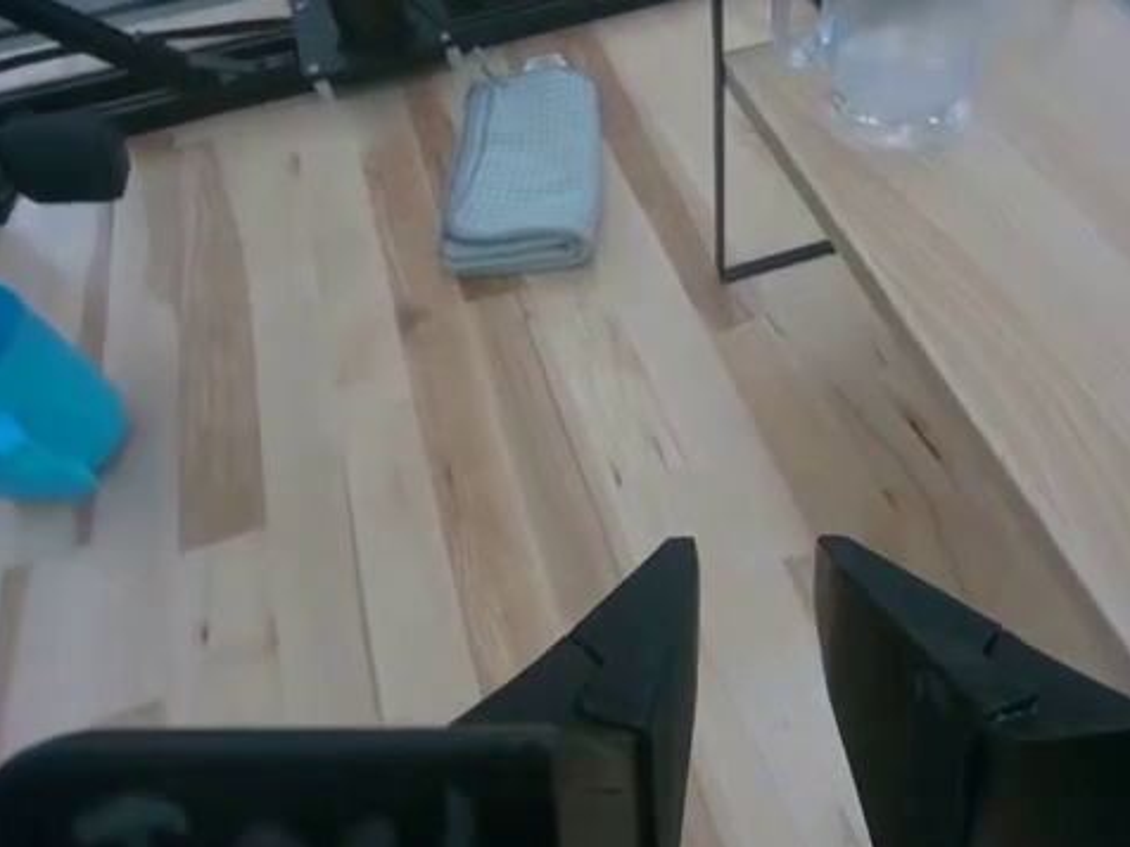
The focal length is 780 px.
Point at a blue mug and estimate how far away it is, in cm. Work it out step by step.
Position in the image: (22, 411)
Endpoints: (23, 304), (23, 499)
Span in the image = 499 − 304 = 195 px
Physical span ≈ 10.3 cm
Depth = focal length × physical span / span in the image = 780 × 10.3 / 195 = 41.2 cm
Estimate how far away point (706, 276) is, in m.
0.49
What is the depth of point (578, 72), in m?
0.58
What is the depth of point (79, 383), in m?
0.40
